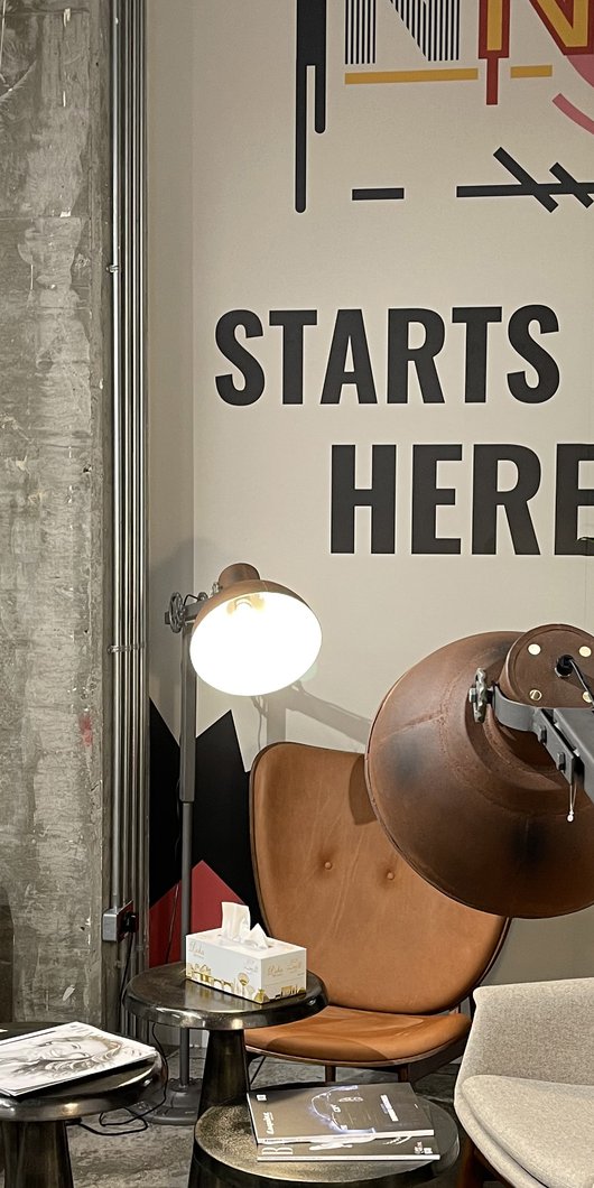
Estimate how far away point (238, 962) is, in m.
2.805
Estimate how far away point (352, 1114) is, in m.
2.314
